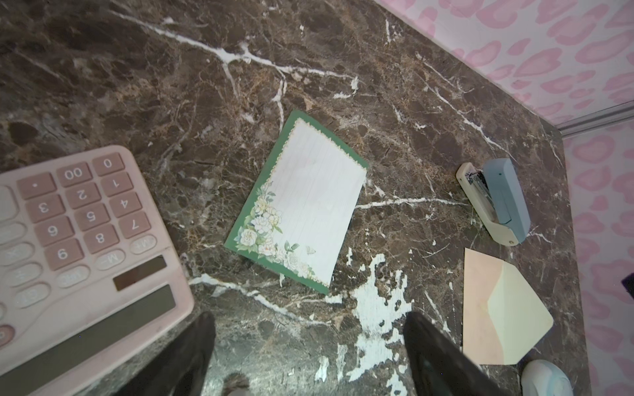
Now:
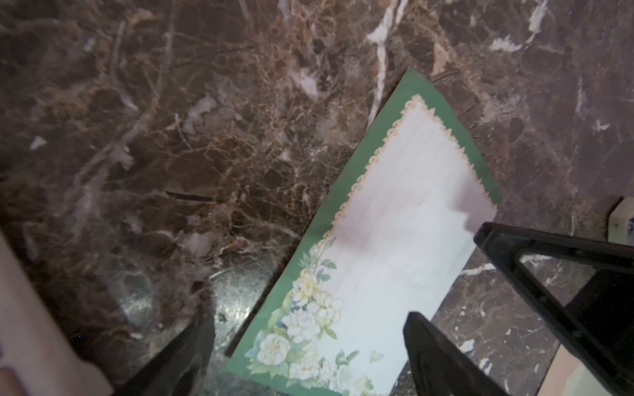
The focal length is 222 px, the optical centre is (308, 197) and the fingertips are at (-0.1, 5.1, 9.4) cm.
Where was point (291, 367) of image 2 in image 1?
[259, 247]
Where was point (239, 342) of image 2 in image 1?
[230, 232]
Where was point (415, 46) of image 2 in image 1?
[295, 100]
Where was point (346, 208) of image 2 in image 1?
[275, 167]
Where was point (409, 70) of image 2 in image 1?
[294, 109]
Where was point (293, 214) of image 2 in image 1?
[250, 171]
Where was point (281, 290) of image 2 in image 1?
[248, 206]
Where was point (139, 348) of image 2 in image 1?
[183, 233]
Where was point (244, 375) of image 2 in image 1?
[234, 250]
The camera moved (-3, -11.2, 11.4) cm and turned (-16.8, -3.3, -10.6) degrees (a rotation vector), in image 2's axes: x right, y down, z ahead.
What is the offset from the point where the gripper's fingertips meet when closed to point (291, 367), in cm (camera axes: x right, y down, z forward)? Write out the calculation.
Match in image 1: (259, 247)
Lens distortion: small
Corrected for the turn = (259, 247) rotated by (16.8, 3.3, 10.6) degrees = (271, 173)
Disparity in y = 173 - 367 = -194 px
Pixels from centre = 173 - 197 = -24 px
Depth = (focal length · move down - pixels from centre · move ahead) / disparity = (222 · (-11.2) - (-24) · 11.4) / (-194) = (-2486.4 - (-273.6)) / (-194) = -2212.8 / (-194) = 11.4 cm
Right of the camera ≈ -0.9 cm
Down from the camera ≈ 8.2 cm
From the fingertips = (right, down, depth) - fingertips = (-0.9, 8.2, 11.4) - (-0.1, 5.1, 9.4) = (-0.8, 3.1, 2.0) cm
Would closing now pinch that exact spot? no
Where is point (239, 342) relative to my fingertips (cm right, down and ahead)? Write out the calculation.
Match in image 1: (230, 232)
Lens distortion: small
Corrected for the turn = (230, 232) rotated by (16.8, 3.3, 10.6) degrees = (245, 153)
Disparity in y = 153 - 342 = -189 px
Pixels from centre = 153 - 197 = -44 px
Depth = (focal length · move down - pixels from centre · move ahead) / disparity = (222 · (-11.2) - (-44) · 11.4) / (-189) = (-2486.4 - (-501.6)) / (-189) = -1984.8 / (-189) = 10.5 cm
Right of the camera ≈ -3.2 cm
Down from the camera ≈ 6.4 cm
From the fingertips = (right, down, depth) - fingertips = (-3.2, 6.4, 10.5) - (-0.1, 5.1, 9.4) = (-3.1, 1.3, 1.1) cm
Would closing now pinch that exact spot? maybe
